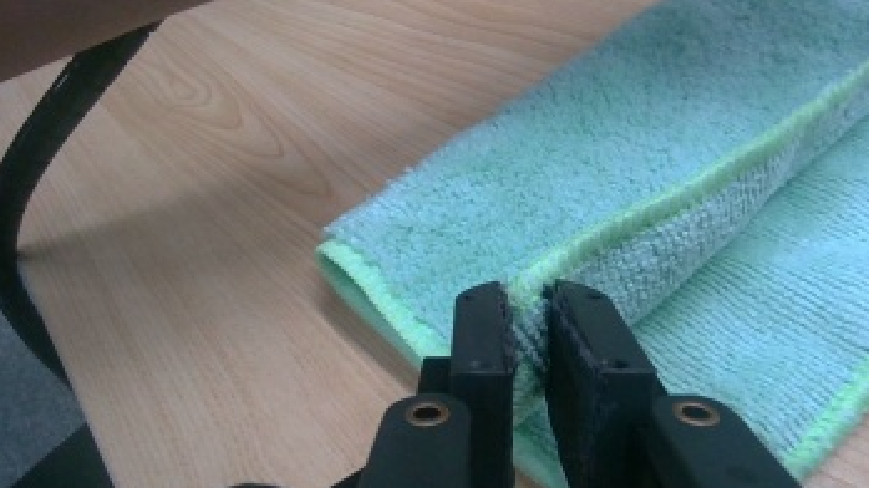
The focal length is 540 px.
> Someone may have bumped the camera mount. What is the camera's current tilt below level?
43°
